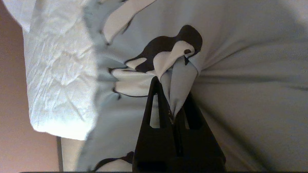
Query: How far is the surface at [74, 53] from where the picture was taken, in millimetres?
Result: It's 604 mm away.
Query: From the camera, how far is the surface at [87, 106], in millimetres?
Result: Around 590 mm.
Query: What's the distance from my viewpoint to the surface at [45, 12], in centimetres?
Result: 65.7 cm, roughly.
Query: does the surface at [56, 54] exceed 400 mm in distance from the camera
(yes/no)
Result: Yes
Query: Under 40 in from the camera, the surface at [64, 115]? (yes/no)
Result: Yes
